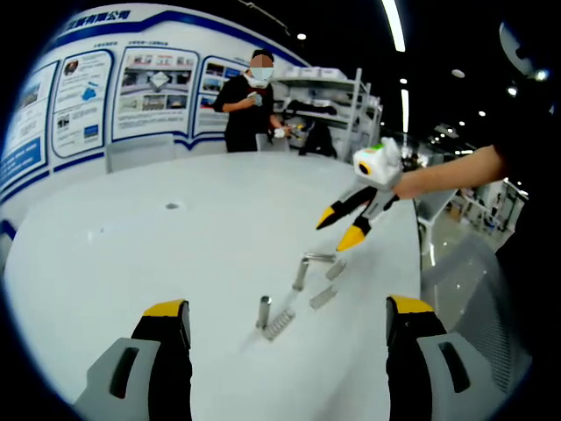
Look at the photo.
From the camera's viewpoint, the farther of pixel column 407, row 224 and pixel column 321, row 322 is pixel column 407, row 224.
From the camera's viewpoint, the farther of pixel column 348, row 141 and pixel column 287, row 215 is pixel column 348, row 141.
From the camera's viewpoint, the farther of pixel column 174, row 132 and pixel column 381, row 152 is pixel column 174, row 132.
The picture puts pixel column 358, row 131 at a depth of 270.7 cm.
From pixel column 287, row 215 to pixel column 348, row 141 it is 206.9 cm.
